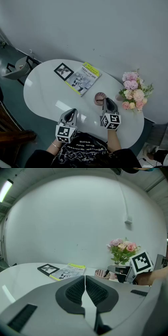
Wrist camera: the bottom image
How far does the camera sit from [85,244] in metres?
0.49

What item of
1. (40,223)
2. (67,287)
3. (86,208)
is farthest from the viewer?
(40,223)

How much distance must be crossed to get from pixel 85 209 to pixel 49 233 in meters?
0.47

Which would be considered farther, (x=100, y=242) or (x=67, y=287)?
(x=100, y=242)

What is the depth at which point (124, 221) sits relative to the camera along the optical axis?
0.43 m

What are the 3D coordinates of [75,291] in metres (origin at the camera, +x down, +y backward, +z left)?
(0.066, -0.072, 0.015)

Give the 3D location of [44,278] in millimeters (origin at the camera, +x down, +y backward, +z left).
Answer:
(179, -271, 265)

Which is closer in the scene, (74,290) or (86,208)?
(74,290)

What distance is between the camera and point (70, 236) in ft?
1.61

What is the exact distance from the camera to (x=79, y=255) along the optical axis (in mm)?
515

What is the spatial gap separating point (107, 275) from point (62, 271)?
1.057ft

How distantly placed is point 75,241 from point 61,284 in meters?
0.46

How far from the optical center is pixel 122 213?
413 millimetres

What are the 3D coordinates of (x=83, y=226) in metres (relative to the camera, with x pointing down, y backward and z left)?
(-0.252, -0.468, 0.007)

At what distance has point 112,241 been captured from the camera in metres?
0.34

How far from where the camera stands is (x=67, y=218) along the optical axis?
46.2 cm

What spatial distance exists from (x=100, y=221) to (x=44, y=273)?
2.203 ft

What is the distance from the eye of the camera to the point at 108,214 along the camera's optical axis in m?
0.43

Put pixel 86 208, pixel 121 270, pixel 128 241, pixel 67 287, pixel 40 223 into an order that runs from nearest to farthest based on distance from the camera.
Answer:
pixel 67 287 < pixel 121 270 < pixel 128 241 < pixel 86 208 < pixel 40 223

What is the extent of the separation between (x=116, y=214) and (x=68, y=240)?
599 mm

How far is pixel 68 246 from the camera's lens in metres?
0.51

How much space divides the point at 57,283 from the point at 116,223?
2.094 ft
